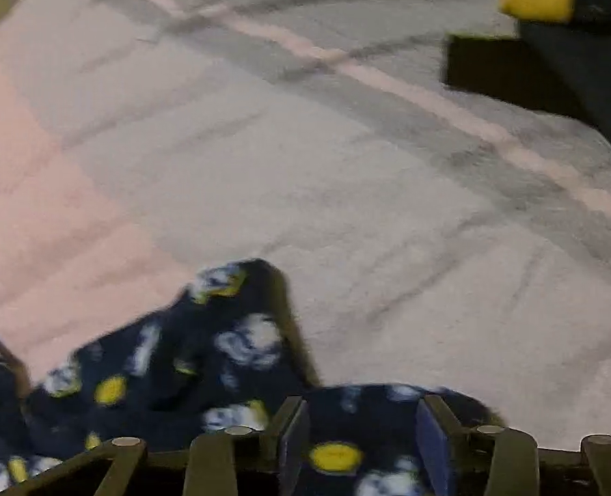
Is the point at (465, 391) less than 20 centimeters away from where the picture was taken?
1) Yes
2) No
2
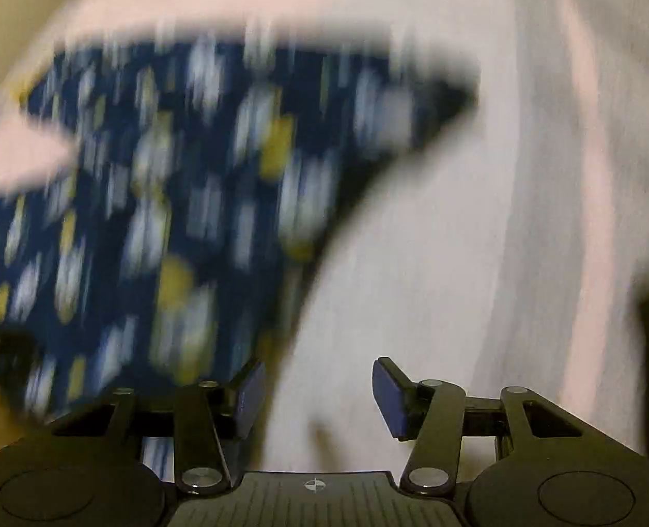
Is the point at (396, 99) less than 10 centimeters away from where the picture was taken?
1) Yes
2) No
2
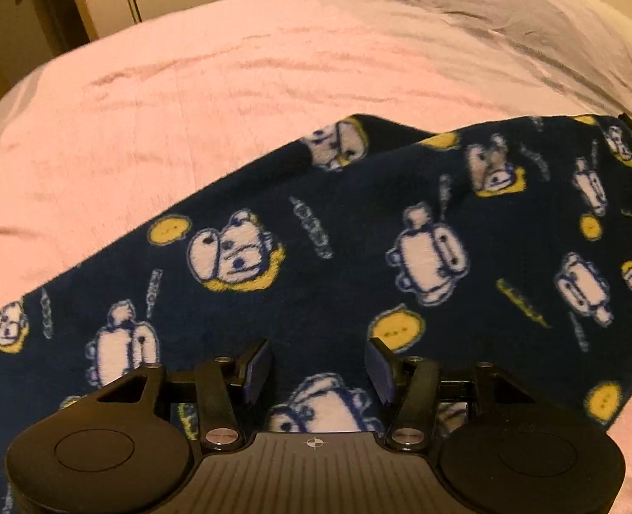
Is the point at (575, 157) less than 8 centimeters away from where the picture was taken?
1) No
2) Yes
1
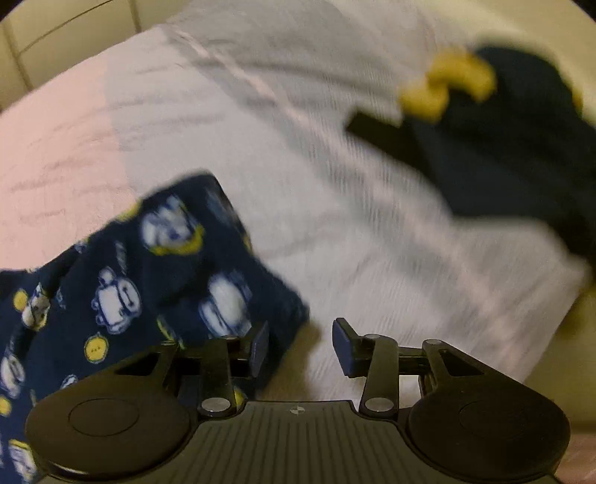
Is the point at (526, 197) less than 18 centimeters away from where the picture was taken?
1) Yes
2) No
2
